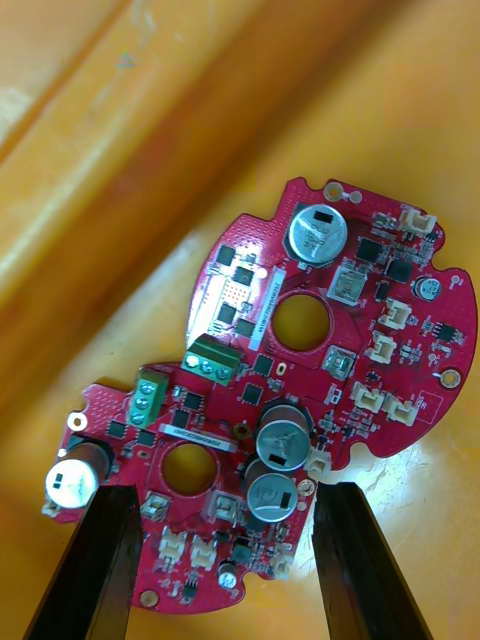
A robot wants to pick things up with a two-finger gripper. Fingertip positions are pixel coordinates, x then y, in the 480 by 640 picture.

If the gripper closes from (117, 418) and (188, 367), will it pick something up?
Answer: No

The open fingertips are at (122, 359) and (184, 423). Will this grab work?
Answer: Yes

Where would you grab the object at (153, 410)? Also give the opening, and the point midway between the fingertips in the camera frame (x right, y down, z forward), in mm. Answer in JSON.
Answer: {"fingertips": [[107, 389], [198, 396]], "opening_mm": 32, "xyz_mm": [-27, 28, 134]}

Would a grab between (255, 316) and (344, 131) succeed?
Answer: Yes

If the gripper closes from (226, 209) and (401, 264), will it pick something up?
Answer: Yes

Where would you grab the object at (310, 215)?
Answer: [[301, 173], [326, 296]]

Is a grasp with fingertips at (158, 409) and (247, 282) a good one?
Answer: No

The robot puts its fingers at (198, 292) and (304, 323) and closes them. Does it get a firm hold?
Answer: No

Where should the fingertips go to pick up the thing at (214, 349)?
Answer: [[205, 311], [215, 404]]

